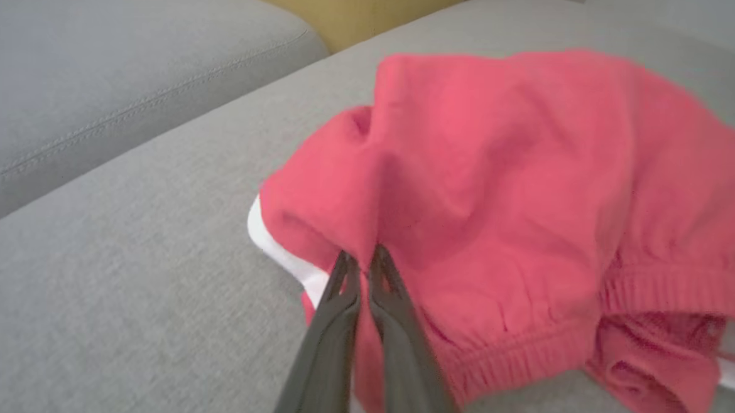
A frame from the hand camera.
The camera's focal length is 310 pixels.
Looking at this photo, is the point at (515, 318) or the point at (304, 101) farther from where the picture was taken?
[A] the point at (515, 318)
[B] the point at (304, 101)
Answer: [B]
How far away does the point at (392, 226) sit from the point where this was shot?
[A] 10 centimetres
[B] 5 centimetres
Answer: [A]
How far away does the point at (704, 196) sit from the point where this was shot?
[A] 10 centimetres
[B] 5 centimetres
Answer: [A]
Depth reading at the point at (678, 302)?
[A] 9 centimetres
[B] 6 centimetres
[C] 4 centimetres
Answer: [A]
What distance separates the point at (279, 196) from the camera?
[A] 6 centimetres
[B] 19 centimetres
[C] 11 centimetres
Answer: [C]
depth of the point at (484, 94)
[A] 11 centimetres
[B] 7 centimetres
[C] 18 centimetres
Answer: [A]
